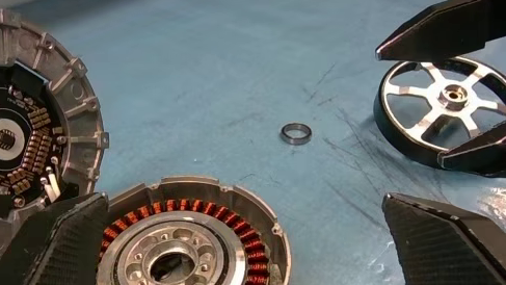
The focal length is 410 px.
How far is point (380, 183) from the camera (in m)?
0.238
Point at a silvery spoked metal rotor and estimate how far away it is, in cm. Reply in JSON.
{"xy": [452, 98], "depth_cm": 24.2}
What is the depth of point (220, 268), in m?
0.163
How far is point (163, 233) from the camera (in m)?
0.180
